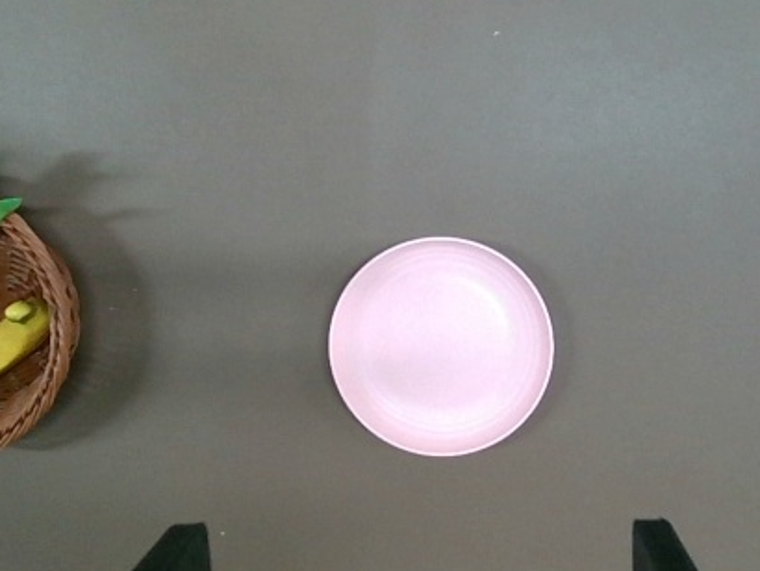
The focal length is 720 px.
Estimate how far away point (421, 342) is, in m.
0.64
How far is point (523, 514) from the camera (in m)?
0.68
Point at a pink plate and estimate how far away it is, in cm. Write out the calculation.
Location: (442, 349)
Opposite edges: (329, 347), (553, 347)
Size in the image = 553 - 329 = 224 px
Actual size ~ 19.8 cm
Distance from the camera = focal length * actual size / size in the image = 720 * 19.8 / 224 = 63.6 cm
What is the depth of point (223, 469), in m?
0.68
